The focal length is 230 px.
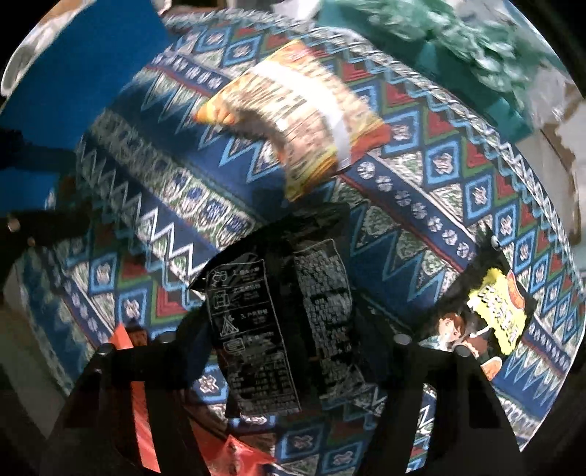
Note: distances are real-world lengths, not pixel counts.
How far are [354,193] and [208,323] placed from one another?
10.5 cm

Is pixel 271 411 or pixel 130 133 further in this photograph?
pixel 130 133

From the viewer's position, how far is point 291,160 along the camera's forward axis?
0.316 ft

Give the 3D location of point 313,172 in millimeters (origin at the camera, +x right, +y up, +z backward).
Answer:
(14, 30, -103)

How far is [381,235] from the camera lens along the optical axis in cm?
12.3

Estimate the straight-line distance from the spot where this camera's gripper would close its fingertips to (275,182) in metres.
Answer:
0.069

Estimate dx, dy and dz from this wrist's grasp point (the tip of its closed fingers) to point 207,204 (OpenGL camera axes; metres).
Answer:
(-0.047, 0.056, -0.002)

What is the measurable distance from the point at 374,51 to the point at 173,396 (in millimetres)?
227

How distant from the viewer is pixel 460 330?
8.9 centimetres

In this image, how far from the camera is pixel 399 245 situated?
12.1 centimetres

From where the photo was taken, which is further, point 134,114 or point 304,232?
point 134,114

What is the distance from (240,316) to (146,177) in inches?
4.52

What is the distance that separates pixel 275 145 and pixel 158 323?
12.5 cm

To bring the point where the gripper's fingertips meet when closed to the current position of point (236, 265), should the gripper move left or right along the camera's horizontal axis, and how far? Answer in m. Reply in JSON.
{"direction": "left", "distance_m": 0.023}

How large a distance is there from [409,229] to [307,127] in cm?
8.5

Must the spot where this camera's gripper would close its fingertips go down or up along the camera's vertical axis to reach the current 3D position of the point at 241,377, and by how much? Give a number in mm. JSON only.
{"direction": "down", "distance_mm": 25}

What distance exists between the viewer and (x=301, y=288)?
9.5cm

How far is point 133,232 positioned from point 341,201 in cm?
13.6

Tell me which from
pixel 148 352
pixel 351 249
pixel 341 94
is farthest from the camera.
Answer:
pixel 351 249

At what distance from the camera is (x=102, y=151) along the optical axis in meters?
0.129

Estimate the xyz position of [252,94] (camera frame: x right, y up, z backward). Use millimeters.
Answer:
(-14, 67, -90)

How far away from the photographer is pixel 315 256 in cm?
10.0

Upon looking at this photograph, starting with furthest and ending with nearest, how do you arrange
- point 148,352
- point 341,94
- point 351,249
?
1. point 351,249
2. point 341,94
3. point 148,352

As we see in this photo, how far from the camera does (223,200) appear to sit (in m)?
0.131

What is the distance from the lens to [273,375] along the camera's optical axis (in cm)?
8.4

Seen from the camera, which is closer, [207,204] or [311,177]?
[311,177]

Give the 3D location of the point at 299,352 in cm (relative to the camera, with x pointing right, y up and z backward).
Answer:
(0.7, -4.9, -8.7)
